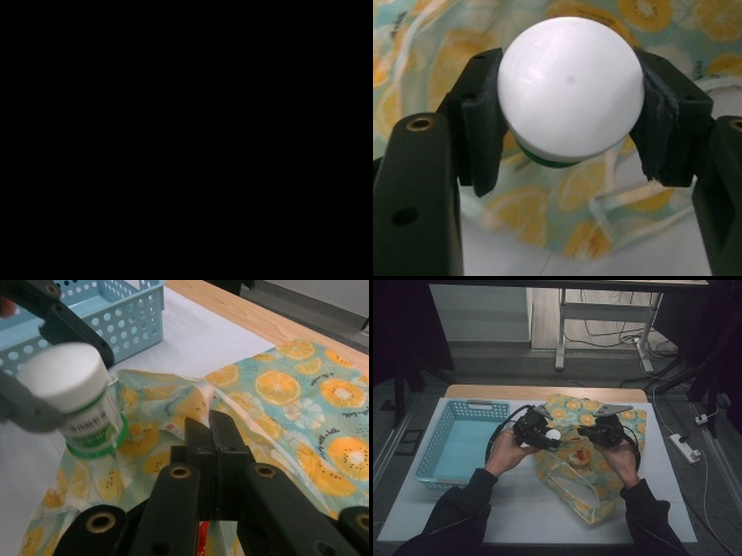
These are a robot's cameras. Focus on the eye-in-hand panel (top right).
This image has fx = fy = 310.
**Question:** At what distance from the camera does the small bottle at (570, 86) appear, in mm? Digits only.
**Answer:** 77

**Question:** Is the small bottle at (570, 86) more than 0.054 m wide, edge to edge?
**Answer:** no

